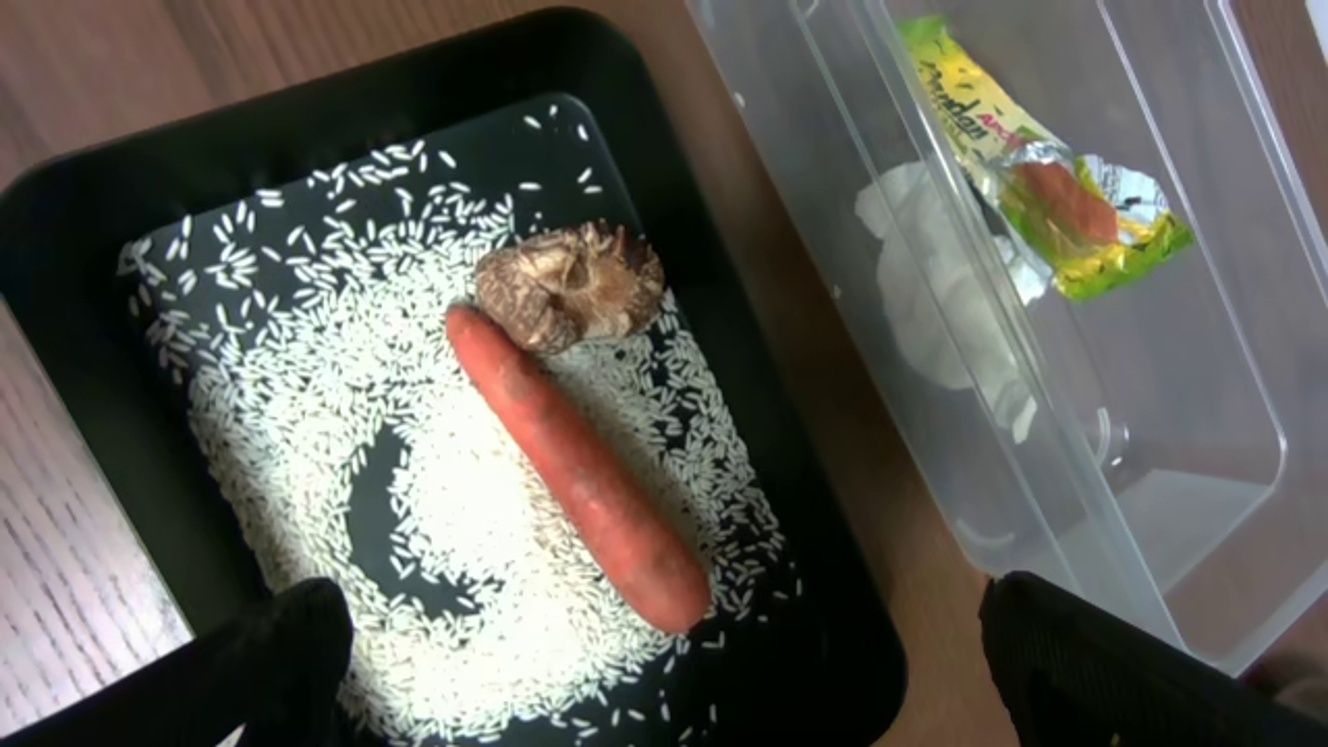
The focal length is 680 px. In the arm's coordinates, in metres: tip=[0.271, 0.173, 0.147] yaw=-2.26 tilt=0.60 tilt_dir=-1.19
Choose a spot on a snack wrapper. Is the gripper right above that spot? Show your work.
Snack wrapper: at (1036, 177)
Going straight down, the gripper lands at: (529, 492)
Gap right in the image ≈ 0.170 m
Gap up in the image ≈ 0.115 m
Image right, in the arm's axes = (cos(yaw), sin(yaw)) = (cos(-2.26), sin(-2.26)) = (-0.636, -0.772)
Image up, in the arm's axes = (-sin(yaw), cos(yaw)) = (0.772, -0.636)
Move = gap right × image right + gap up × image up = 0.170 × (-0.636, -0.772) + 0.115 × (0.772, -0.636) = (-0.019, -0.204) m
New position = tip + move = (0.271, 0.173) + (-0.019, -0.204) = (0.252, -0.031) m
Length of the move = √((-0.019)² + (-0.204)²) = 0.205 m
Lined up (within 0.02 m)? 0.205 ≥ 0.02, so no
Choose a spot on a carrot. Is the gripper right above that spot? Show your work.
Carrot: at (577, 472)
Going straight down, the gripper lands at: (529, 492)
Gap right in the image ≈ 0.012 m
Gap up in the image ≈ 0.009 m
Image right, in the arm's axes = (cos(yaw), sin(yaw)) = (cos(-2.26), sin(-2.26)) = (-0.636, -0.772)
Image up, in the arm's axes = (-sin(yaw), cos(yaw)) = (0.772, -0.636)
Move = gap right × image right + gap up × image up = 0.012 × (-0.636, -0.772) + 0.009 × (0.772, -0.636) = (-0.001, -0.015) m
New position = tip + move = (0.271, 0.173) + (-0.001, -0.015) = (0.270, 0.158) m
Length of the move = √((-0.001)² + (-0.015)²) = 0.015 m
Lined up (within 0.02 m)? 0.015 < 0.02, so yes
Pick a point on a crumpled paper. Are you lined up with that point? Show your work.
Crumpled paper: at (934, 291)
Going straight down, the gripper lands at: (529, 492)
Gap right in the image ≈ 0.115 m
Gap up in the image ≈ 0.068 m
Image right, in the arm's axes = (cos(yaw), sin(yaw)) = (cos(-2.26), sin(-2.26)) = (-0.636, -0.772)
Image up, in the arm's axes = (-sin(yaw), cos(yaw)) = (0.772, -0.636)
Move = gap right × image right + gap up × image up = 0.115 × (-0.636, -0.772) + 0.068 × (0.772, -0.636) = (-0.021, -0.132) m
New position = tip + move = (0.271, 0.173) + (-0.021, -0.132) = (0.250, 0.041) m
Length of the move = √((-0.021)² + (-0.132)²) = 0.134 m
Lined up (within 0.02 m)? 0.134 ≥ 0.02, so no
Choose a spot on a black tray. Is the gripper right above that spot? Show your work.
Black tray: at (84, 310)
Going straight down, the gripper lands at: (529, 492)
Gap right in the image ≈ -0.130 m
Gap up in the image ≈ 0.056 m
Image right, in the arm's axes = (cos(yaw), sin(yaw)) = (cos(-2.26), sin(-2.26)) = (-0.636, -0.772)
Image up, in the arm's axes = (-sin(yaw), cos(yaw)) = (0.772, -0.636)
Move = gap right × image right + gap up × image up = -0.130 × (-0.636, -0.772) + 0.056 × (0.772, -0.636) = (0.126, 0.065) m
New position = tip + move = (0.271, 0.173) + (0.126, 0.065) = (0.397, 0.238) m
Length of the move = √(0.126² + 0.065²) = 0.142 m
Lined up (within 0.02 m)? 0.142 ≥ 0.02, so no
